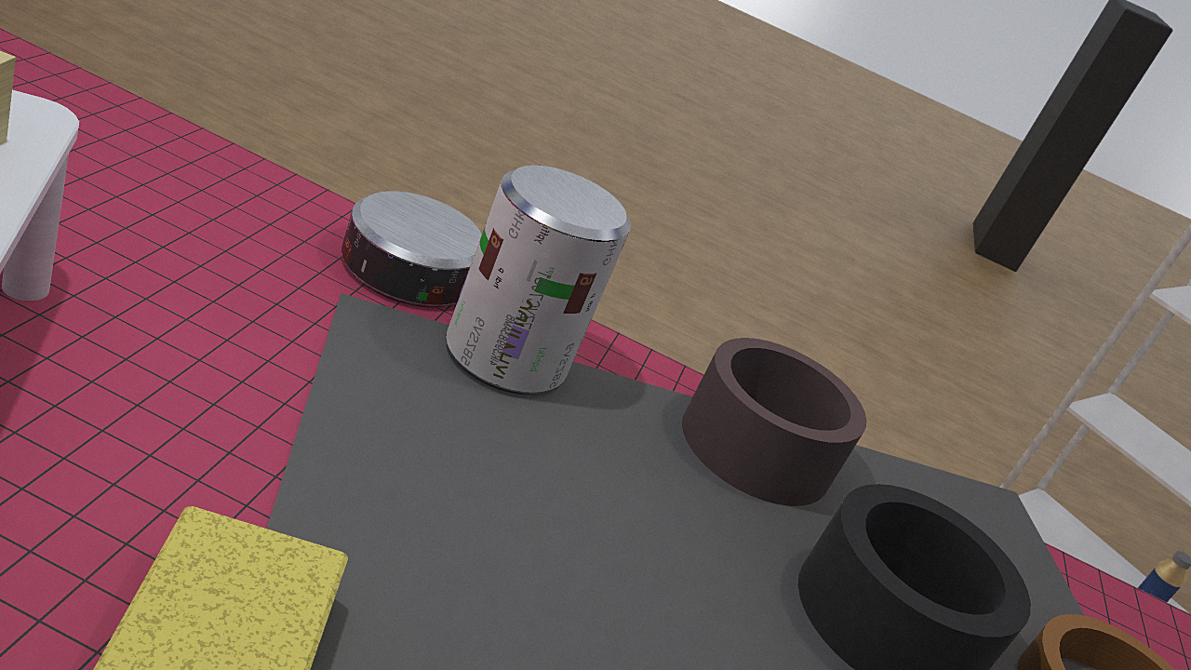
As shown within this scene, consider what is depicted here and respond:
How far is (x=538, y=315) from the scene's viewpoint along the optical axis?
1.932ft

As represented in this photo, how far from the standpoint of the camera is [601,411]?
2.091 feet

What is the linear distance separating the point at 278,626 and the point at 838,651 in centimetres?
27.4

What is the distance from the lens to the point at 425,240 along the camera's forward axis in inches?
25.91

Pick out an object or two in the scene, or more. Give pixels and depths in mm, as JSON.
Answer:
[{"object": "can", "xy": [409, 247], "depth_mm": 644}]

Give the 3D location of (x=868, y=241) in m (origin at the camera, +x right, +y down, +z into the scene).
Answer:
(0.733, -0.251, 2.971)

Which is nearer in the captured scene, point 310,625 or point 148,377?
point 310,625

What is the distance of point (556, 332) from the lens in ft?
1.964

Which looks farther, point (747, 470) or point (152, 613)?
point (747, 470)

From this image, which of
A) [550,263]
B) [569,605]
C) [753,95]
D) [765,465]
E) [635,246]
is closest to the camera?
[569,605]

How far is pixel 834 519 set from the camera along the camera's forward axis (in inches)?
21.98

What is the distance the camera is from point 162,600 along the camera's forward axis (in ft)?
1.273

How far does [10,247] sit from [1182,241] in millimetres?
1752

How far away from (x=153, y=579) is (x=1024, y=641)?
1.478ft

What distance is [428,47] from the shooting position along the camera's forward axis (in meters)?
2.964

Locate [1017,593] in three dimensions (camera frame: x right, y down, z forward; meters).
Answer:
(0.210, 0.128, 0.550)

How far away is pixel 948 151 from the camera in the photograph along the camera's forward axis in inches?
161.65

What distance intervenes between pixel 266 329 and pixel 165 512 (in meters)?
0.150
